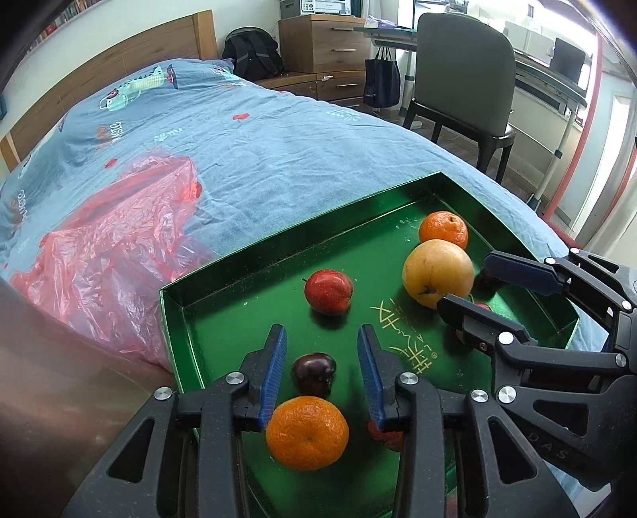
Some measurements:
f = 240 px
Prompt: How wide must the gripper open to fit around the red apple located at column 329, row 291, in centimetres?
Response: 3.3 cm

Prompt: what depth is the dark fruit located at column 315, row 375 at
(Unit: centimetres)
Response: 13.2 cm

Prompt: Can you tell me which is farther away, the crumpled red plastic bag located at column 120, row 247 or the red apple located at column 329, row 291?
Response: The crumpled red plastic bag

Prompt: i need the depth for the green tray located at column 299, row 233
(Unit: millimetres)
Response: 199 mm

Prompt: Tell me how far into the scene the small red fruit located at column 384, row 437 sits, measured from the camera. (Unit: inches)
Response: 4.2 in

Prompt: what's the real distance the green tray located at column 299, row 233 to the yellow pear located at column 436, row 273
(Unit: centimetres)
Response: 11.1 cm

